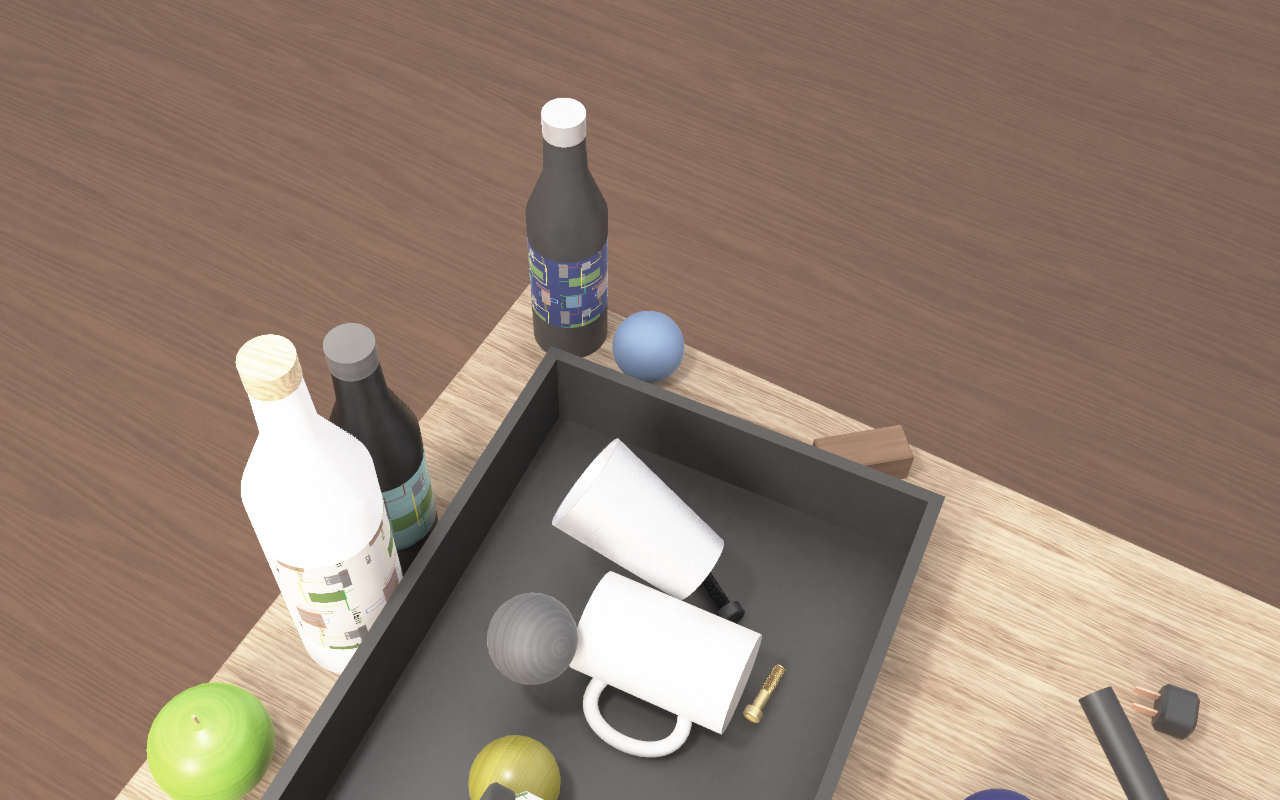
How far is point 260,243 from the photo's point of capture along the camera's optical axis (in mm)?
2354

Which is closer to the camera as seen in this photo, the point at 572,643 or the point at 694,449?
the point at 572,643

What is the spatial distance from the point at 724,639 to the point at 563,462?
0.221 metres

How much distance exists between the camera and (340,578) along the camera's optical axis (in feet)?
2.524

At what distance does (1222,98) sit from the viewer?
2.647 meters

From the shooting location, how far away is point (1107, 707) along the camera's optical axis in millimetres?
796

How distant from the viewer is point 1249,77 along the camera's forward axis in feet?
8.817

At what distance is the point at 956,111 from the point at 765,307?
0.665m

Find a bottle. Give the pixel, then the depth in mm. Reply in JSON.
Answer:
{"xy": [382, 435], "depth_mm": 794}

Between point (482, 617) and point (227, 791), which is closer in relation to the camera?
point (227, 791)

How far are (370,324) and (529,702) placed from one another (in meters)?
1.479

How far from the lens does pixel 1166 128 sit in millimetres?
2590

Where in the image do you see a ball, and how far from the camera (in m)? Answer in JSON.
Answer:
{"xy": [532, 638], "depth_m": 0.784}

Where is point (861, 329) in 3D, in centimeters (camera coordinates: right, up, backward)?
(38.8, 12.3, -226.9)

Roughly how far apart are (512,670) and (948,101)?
2.107 meters

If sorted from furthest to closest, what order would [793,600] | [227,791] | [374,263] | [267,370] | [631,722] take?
[374,263]
[793,600]
[631,722]
[227,791]
[267,370]

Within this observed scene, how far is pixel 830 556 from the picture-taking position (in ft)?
3.063

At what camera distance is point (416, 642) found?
877mm

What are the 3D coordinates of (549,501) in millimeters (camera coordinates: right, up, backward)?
(-67, -75, -955)
